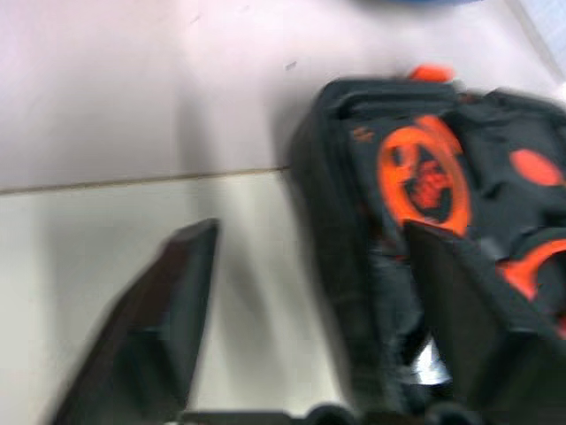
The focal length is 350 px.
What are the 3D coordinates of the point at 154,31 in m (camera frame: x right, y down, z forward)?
(-0.053, -0.076, 0.145)

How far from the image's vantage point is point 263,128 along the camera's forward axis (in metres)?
0.148

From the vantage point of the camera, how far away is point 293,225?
14.2cm

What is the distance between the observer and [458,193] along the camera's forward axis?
13.9cm

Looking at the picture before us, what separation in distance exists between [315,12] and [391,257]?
5.75 inches

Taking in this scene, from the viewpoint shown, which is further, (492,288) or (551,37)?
(551,37)

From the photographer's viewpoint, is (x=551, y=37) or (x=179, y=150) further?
(x=551, y=37)

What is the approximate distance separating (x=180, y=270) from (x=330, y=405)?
0.128ft

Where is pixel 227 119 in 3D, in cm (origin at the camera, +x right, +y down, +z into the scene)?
(-2.2, -3.8, 14.3)

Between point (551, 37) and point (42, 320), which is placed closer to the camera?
point (42, 320)

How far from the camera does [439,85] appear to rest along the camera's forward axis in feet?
0.509

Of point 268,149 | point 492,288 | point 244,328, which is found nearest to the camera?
point 492,288

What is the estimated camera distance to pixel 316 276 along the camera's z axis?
13.3 cm

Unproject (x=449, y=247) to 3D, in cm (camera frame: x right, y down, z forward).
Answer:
(3.9, 0.8, 8.1)

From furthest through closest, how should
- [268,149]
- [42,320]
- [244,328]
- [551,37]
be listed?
1. [551,37]
2. [268,149]
3. [244,328]
4. [42,320]

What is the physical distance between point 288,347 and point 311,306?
0.057ft

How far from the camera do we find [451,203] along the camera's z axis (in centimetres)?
13.5

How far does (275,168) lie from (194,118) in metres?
0.038

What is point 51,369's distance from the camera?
0.095 metres

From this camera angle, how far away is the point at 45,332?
97 millimetres

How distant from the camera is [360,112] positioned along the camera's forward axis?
0.432 feet

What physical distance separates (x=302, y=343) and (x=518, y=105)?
0.167 m

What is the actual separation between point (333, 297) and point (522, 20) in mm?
352
